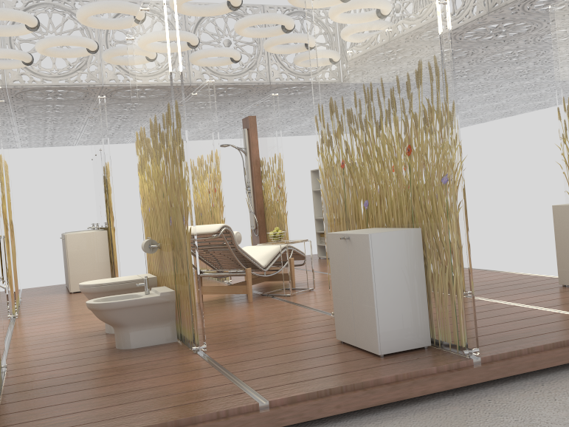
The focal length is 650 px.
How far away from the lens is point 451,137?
370 cm

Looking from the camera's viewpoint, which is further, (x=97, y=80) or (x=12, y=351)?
(x=97, y=80)

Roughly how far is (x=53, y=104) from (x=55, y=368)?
6.77 m

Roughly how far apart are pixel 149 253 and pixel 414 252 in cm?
275

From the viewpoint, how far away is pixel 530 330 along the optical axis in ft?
13.7

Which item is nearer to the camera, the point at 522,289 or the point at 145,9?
the point at 145,9

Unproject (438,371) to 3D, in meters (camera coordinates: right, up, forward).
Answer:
(0.83, -0.85, 3.52)

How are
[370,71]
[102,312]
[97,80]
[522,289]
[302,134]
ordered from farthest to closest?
[302,134]
[97,80]
[522,289]
[102,312]
[370,71]

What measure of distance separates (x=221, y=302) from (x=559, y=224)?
3.34m

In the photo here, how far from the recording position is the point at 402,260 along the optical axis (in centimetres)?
388

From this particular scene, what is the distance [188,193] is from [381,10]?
1.75 m

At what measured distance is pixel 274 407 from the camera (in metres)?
3.18

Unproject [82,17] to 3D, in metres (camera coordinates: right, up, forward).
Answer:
(-2.05, 1.98, 6.64)

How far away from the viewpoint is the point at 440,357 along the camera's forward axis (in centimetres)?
371

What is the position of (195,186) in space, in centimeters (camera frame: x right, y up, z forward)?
(-128, 39, 944)

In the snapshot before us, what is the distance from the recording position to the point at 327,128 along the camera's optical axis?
16.7ft

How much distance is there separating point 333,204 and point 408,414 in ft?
6.92

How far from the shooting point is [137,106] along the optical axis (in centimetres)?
576

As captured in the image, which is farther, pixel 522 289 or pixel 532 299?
pixel 522 289

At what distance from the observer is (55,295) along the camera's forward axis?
8838mm

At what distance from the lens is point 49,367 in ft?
14.4

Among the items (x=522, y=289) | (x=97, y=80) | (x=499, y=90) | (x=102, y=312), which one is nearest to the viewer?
(x=102, y=312)

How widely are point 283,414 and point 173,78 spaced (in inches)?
99.1
